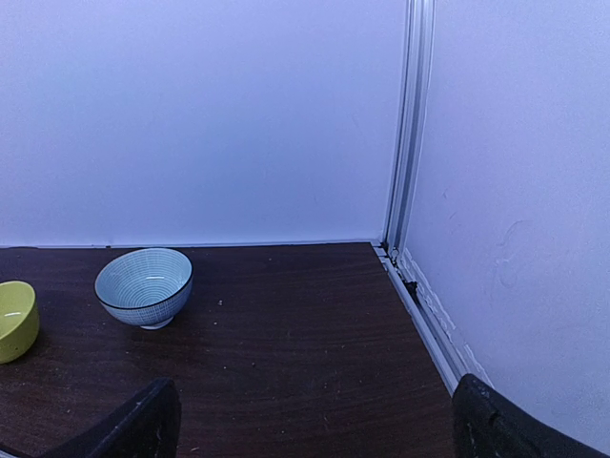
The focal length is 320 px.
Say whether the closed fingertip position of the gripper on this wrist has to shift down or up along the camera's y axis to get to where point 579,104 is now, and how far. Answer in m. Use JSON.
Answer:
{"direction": "up", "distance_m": 0.147}

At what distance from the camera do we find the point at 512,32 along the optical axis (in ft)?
0.746

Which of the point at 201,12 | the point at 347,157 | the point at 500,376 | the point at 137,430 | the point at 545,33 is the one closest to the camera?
the point at 137,430

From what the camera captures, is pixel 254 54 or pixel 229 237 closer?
pixel 254 54

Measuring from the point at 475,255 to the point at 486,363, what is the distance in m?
0.123

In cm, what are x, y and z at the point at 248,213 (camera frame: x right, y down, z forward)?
(-9.5, -2.1, 49.4)

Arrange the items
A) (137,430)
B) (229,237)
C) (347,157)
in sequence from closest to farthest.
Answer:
(137,430), (347,157), (229,237)

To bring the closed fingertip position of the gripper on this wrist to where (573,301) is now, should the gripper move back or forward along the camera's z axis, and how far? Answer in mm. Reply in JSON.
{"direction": "forward", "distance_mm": 98}

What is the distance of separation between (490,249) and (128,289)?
40.3 cm

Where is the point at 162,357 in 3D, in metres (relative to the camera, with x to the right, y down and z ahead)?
(-0.147, 0.130, 0.282)

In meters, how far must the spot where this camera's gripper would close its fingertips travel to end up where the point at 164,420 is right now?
0.048

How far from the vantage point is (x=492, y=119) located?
0.284 m

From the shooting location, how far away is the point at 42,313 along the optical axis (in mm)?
305

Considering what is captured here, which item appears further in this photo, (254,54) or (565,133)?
(254,54)

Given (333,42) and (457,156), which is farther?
(333,42)

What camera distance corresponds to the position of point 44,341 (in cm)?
26.9

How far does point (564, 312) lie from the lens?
198mm

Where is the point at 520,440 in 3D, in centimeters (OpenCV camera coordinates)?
(4.8, 4.9, 5.2)

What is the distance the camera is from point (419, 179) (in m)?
0.461

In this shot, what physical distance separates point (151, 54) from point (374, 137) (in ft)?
1.136

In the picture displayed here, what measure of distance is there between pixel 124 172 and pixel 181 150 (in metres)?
0.101

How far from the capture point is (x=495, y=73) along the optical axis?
0.874ft

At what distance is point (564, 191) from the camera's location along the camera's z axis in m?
0.201

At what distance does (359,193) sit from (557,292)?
0.336 meters

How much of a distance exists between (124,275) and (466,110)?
438 millimetres

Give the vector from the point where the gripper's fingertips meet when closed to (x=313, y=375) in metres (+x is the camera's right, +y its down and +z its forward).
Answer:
(0.002, 0.084, 0.188)

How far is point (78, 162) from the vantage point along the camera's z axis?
414 millimetres
